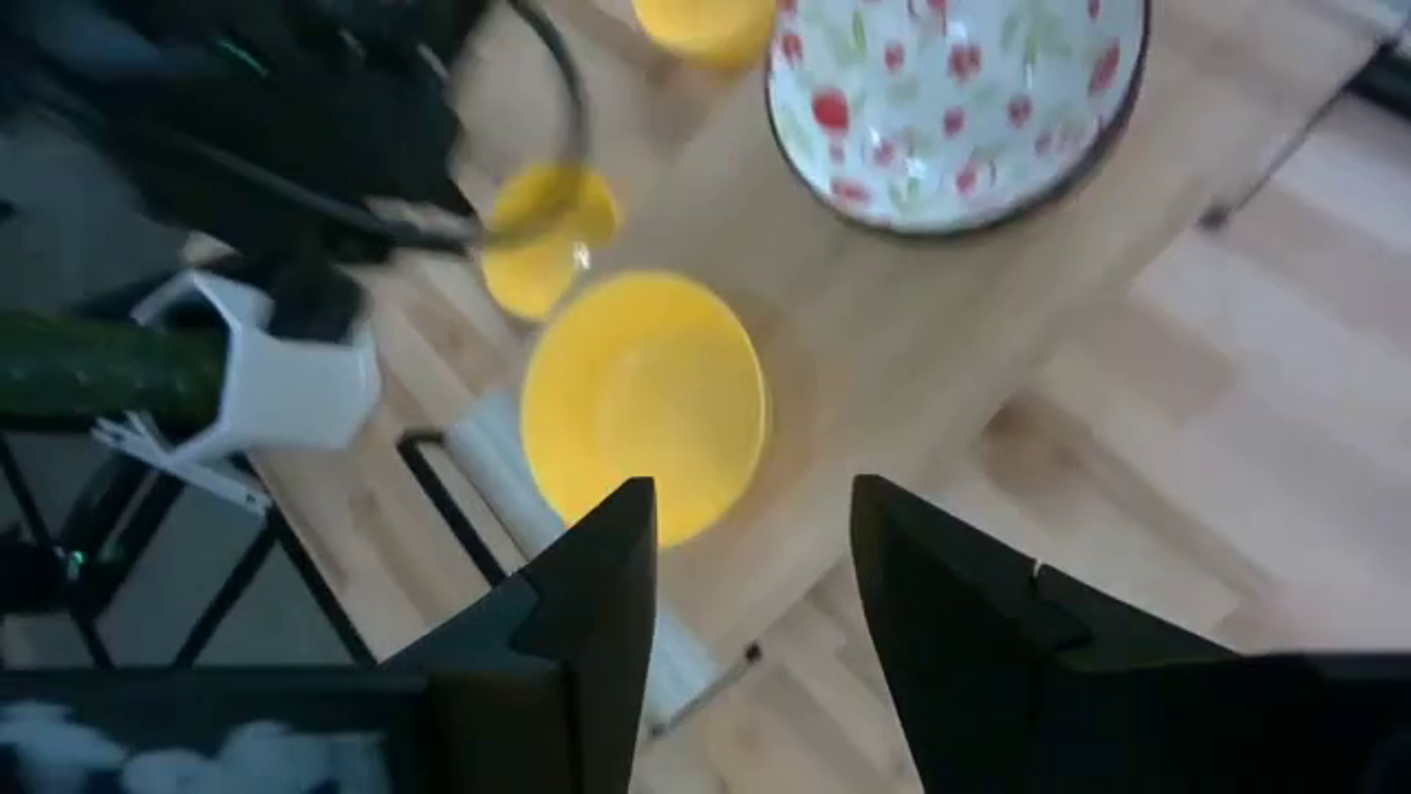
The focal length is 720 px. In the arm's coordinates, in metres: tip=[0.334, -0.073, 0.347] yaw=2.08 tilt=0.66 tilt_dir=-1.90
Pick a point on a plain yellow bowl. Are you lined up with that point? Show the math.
Plain yellow bowl: pixel (644, 406)
Spot straight below the gripper: (997, 487)
Error right in the picture ≈ -0.139 m
Error up in the picture ≈ 0.039 m
Picture right, in the arm's axes = (cos(yaw), sin(yaw)) = (cos(2.08), sin(2.08)) = (-0.487, 0.873)
Picture up, in the arm's axes = (-sin(yaw), cos(yaw)) = (-0.873, -0.487)
Move = error right · picture right + error up · picture up = -0.139 · (-0.487, 0.873) + 0.039 · (-0.873, -0.487) = (0.034, -0.140) m
Goal = tip + move = (0.334, -0.073) + (0.034, -0.140) = (0.368, -0.213) m
Length of the move = √(0.034² + (-0.140)²) = 0.144 m
Lined up (within 0.02 m)? 0.144 ≥ 0.02, so no
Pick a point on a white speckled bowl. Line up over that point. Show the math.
White speckled bowl: pixel (949, 100)
Spot straight below the gripper: (997, 487)
Error right in the picture ≈ 0.005 m (measured parallel to the ground, though from here the point appears left of the landing spot)
Error up in the picture ≈ 0.149 m
Picture right, in the arm's axes = (cos(yaw), sin(yaw)) = (cos(2.08), sin(2.08)) = (-0.487, 0.873)
Picture up, in the arm's axes = (-sin(yaw), cos(yaw)) = (-0.873, -0.487)
Move = error right · picture right + error up · picture up = 0.005 · (-0.487, 0.873) + 0.149 · (-0.873, -0.487) = (-0.133, -0.068) m
Goal = tip + move = (0.334, -0.073) + (-0.133, -0.068) = (0.201, -0.141) m
Length of the move = √((-0.133)² + (-0.068)²) = 0.149 m
Lined up before moving (within 0.02 m)? 0.149 ≥ 0.02, so no
